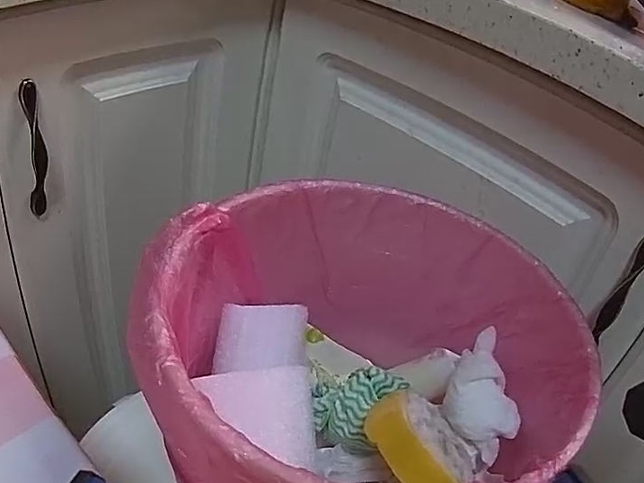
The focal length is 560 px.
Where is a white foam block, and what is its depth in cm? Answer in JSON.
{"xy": [255, 336], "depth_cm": 34.8}
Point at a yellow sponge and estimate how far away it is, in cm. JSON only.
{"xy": [425, 453], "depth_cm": 27.1}
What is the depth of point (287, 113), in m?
0.56
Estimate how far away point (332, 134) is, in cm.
53.4
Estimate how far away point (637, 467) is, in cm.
43.9
